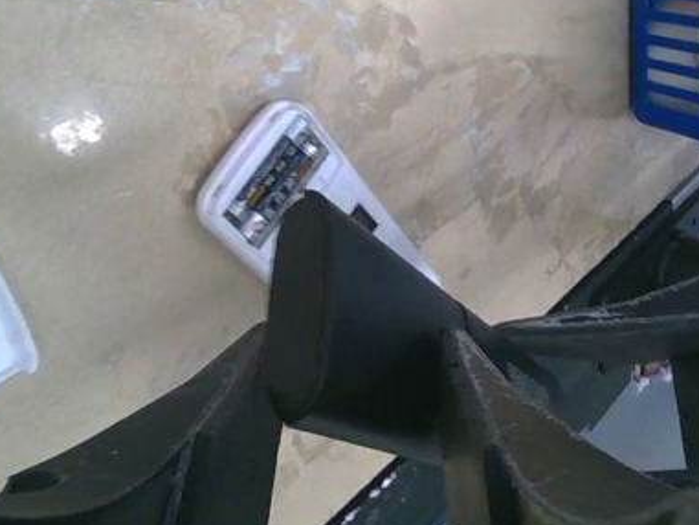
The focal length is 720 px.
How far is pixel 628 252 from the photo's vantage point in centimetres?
50.4

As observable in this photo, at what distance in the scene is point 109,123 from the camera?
0.22 meters

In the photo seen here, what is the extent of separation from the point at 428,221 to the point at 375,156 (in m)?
0.05

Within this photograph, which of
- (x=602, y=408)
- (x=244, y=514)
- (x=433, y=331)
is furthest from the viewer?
(x=602, y=408)

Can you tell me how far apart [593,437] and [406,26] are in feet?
1.21

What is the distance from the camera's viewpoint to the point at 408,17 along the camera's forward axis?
0.29 metres

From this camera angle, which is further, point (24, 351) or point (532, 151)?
point (532, 151)

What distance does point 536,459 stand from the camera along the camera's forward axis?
0.262 ft

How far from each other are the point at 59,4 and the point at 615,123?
35.7 centimetres

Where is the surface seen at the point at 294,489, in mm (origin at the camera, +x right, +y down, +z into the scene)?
(-24, 99, 322)

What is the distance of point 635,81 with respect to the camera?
17.37 inches

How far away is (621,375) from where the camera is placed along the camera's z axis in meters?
0.54

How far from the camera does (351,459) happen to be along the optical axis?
1.132 feet

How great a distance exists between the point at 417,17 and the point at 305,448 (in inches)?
7.57

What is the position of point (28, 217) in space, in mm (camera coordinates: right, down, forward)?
(-91, -13, 209)

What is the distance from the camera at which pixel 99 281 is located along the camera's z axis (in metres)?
0.23

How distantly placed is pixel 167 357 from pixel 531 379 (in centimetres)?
12.5

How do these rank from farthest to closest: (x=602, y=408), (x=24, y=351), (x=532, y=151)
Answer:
(x=602, y=408)
(x=532, y=151)
(x=24, y=351)

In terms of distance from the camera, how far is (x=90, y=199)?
0.22m

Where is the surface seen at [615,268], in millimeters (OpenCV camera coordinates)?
(188, 5, 494)

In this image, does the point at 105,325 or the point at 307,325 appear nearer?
the point at 307,325

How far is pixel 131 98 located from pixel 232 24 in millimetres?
43

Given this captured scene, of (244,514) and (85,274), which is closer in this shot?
(244,514)
